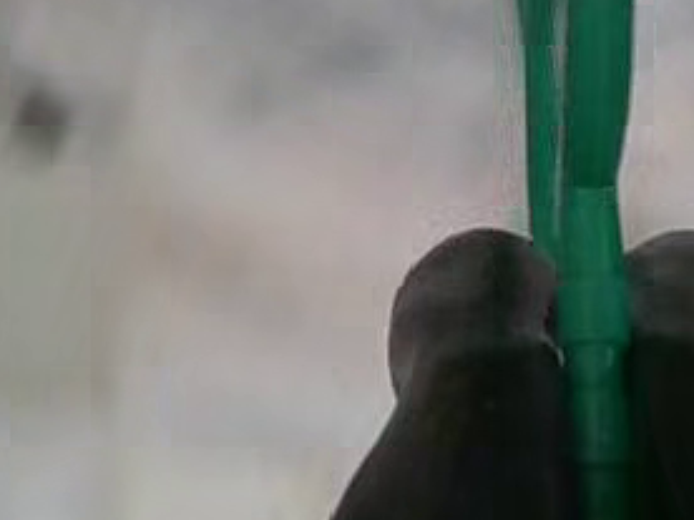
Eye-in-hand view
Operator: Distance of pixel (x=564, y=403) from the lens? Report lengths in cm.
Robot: 7 cm
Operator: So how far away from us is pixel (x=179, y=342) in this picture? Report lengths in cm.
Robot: 67 cm
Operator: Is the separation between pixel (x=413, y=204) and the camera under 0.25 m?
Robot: No
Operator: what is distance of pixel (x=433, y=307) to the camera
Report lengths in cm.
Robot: 8 cm
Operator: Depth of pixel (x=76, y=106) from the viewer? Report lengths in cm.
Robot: 73 cm
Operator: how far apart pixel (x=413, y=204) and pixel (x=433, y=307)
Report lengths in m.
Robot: 0.54 m
